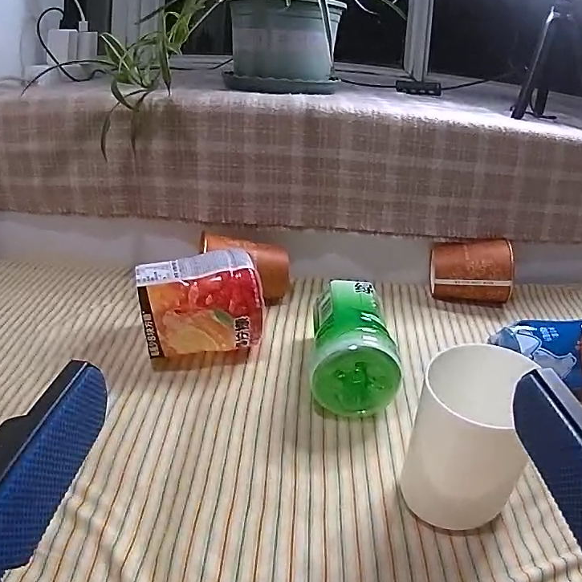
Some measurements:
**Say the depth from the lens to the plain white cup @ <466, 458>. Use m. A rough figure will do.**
0.22 meters

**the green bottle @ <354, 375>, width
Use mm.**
58 millimeters

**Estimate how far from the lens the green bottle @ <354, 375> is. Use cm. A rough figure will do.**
33 centimeters

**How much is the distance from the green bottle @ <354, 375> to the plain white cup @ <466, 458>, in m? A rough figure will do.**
0.12 meters

